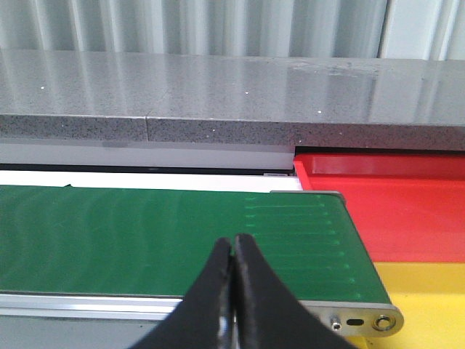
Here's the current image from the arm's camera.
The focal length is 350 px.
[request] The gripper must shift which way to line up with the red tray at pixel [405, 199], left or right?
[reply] From what I can see, right.
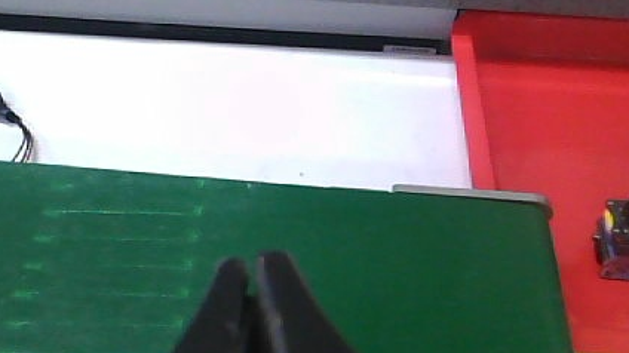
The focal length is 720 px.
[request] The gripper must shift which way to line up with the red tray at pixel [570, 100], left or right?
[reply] From what I can see, right.
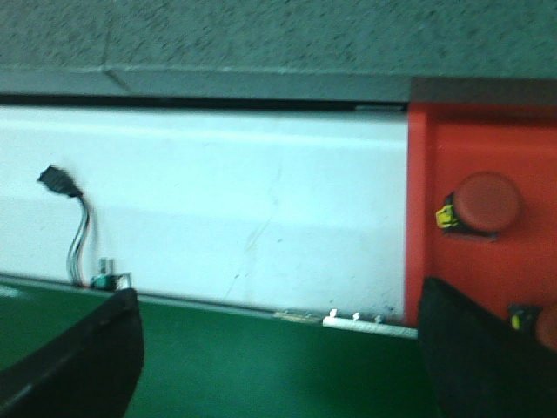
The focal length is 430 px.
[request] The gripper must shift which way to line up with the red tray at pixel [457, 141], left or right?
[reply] From what I can see, right.
